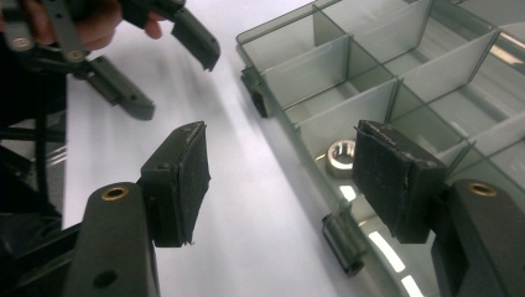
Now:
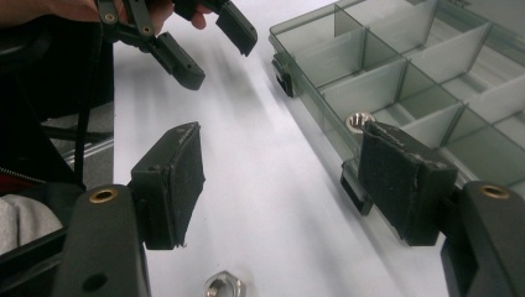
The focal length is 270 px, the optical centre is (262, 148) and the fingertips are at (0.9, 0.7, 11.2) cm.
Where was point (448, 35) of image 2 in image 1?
[444, 36]
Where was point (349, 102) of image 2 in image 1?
[332, 130]
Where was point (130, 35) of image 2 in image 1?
[54, 62]
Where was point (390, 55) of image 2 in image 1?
[378, 65]
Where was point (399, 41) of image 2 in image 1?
[389, 46]
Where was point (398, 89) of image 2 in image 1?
[388, 110]
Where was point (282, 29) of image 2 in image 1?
[251, 36]
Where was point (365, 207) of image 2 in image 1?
[354, 270]
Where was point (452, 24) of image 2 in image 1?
[448, 24]
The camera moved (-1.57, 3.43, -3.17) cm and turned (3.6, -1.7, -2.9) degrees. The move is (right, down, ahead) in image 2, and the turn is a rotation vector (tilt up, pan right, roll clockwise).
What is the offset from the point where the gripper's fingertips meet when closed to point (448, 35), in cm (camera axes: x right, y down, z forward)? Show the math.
Match in image 1: (444, 36)
Lens distortion: small
Without the rotation = (444, 36) rotated by (-3.6, 1.7, 2.9) degrees = (457, 63)
Parallax in y = 63 − 35 = 28 px
Pixels from centre = 63 − 148 = -85 px
Depth = (focal length × move down − pixels from centre × move ahead) / parallax = (270 × 3.43 − (-85) × (-3.17)) / 28 = (926.1 − 269.45) / 28 = 656.65 / 28 = 23.5 cm
Right of the camera ≈ 16.4 cm
Down from the camera ≈ -10.0 cm
From the fingertips = (right, down, depth) − fingertips = (16.4, -10.0, 23.5) − (0.9, 0.7, 11.2) = (15.5, -10.7, 12.3) cm
If I closed now, would that point be between the fingertips? no
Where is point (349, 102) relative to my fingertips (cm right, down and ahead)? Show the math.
Match in image 1: (332, 130)
Lens distortion: small
Without the rotation = (332, 130) rotated by (-3.6, 1.7, 2.9) degrees = (341, 151)
Parallax in y = 151 − 102 = 49 px
Pixels from centre = 151 − 148 = 3 px
Depth = (focal length × move down − pixels from centre × move ahead) / parallax = (270 × 3.43 − 3 × (-3.17)) / 49 = (926.1 − (-9.51)) / 49 = 935.61 / 49 = 19.1 cm
Right of the camera = (x − centre x) × depth / focal length = (349 − 262) × 19.1 / 270 = 6.2 cm
Down from the camera = (y − centre y) × depth / focal length = (102 − 148) × 19.1 / 270 = -3.3 cm
From the fingertips = (right, down, depth) − fingertips = (6.2, -3.3, 19.1) − (0.9, 0.7, 11.2) = (5.3, -4.0, 7.9) cm
If I closed now, would that point be between the fingertips? no
